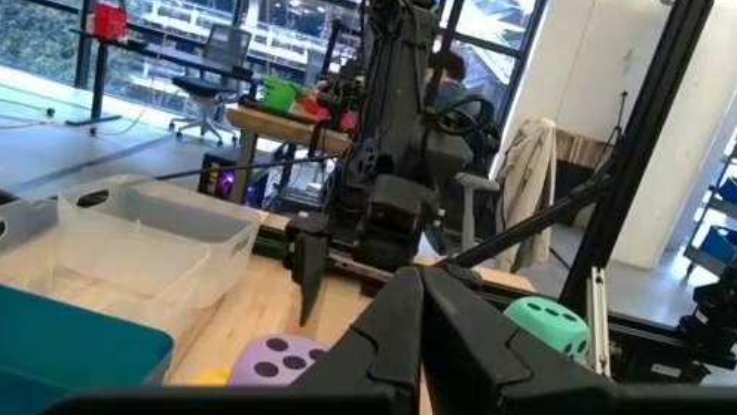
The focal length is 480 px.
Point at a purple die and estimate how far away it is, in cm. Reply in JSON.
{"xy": [280, 356], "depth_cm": 35.0}
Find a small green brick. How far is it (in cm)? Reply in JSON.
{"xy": [547, 320], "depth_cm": 53.6}
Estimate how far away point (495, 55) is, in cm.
421.6
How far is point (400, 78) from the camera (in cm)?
57.2
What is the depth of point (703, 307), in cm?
75.1
